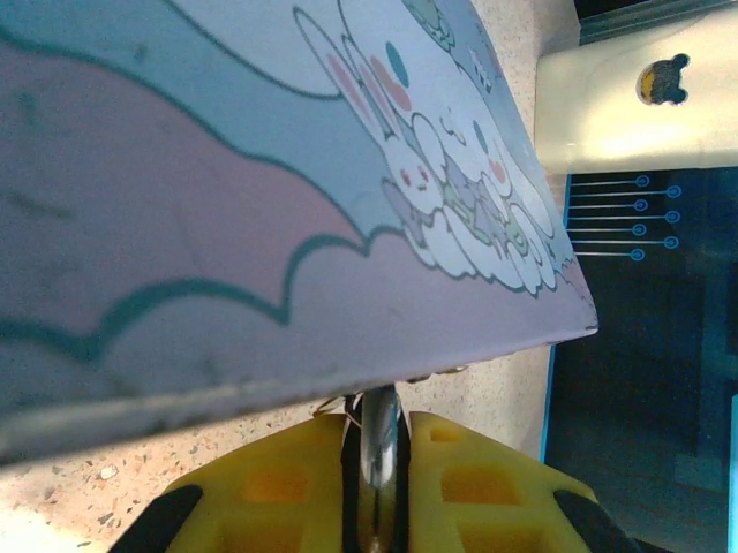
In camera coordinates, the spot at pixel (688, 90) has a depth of 40 centimeters.
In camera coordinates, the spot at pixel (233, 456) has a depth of 7 centimeters.
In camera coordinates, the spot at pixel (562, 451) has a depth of 62 centimeters.
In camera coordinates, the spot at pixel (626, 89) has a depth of 43 centimeters.
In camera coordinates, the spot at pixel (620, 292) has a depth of 63 centimeters.
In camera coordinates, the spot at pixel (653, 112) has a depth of 42 centimeters.
